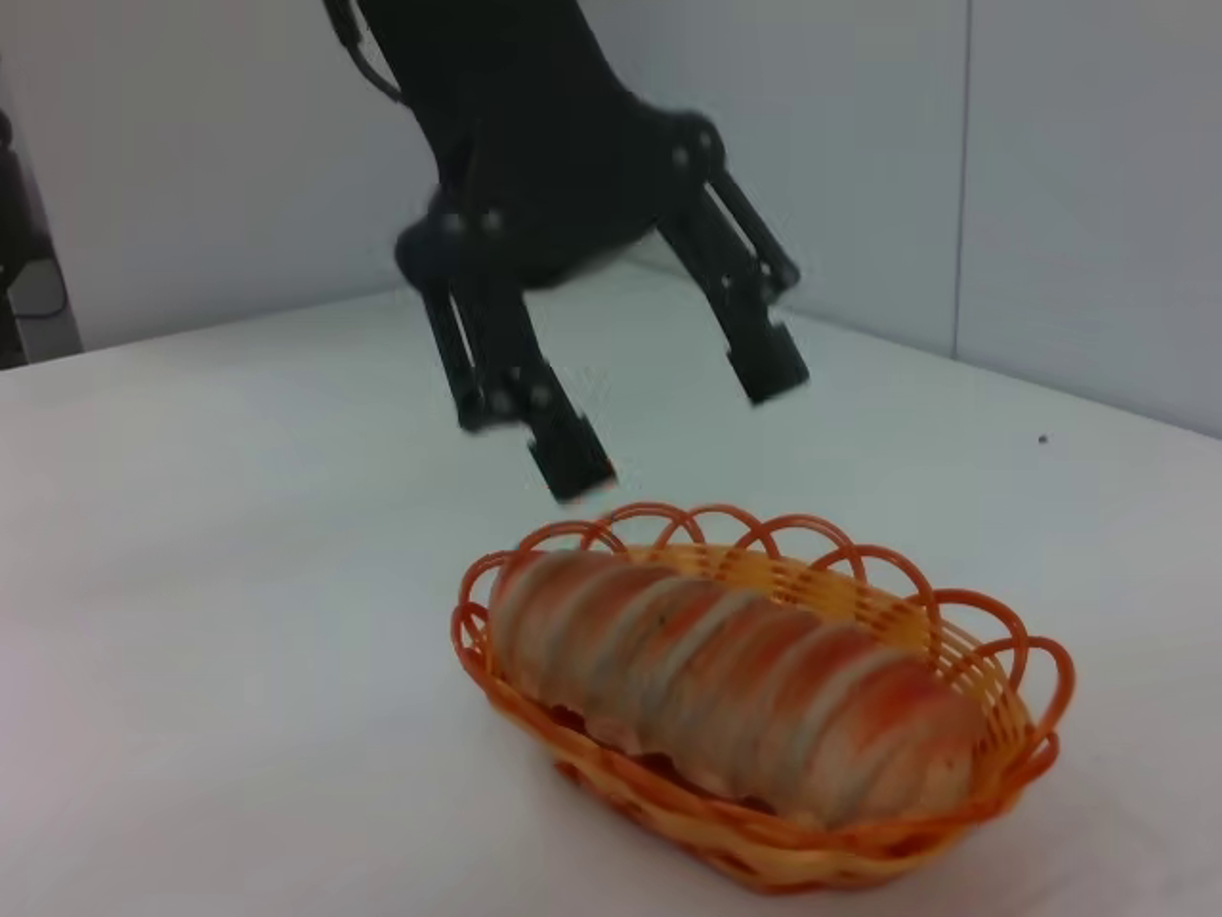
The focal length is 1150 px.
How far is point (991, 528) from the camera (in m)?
0.46
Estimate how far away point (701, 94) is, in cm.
80.6
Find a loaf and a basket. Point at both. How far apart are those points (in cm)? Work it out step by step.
Loaf: at (778, 707), depth ≈ 27.1 cm
Basket: at (770, 854), depth ≈ 26.4 cm
Gap in the image plane ≈ 3.2 cm
Depth gap = 27.1 − 26.4 = 0.7 cm
Total distance = √(gap in the image plane² + depth gap²) = √(3.2² + 0.7²) = 3.3 cm
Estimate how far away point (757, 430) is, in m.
0.58
